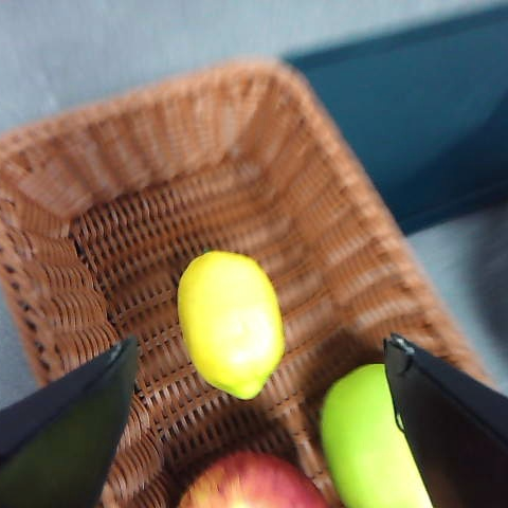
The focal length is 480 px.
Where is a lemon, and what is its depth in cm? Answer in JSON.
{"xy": [231, 323], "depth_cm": 23.9}
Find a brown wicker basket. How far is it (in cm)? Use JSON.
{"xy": [161, 159], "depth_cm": 30.8}
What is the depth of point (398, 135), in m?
0.362
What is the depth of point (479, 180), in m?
0.360
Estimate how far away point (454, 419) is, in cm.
9.6
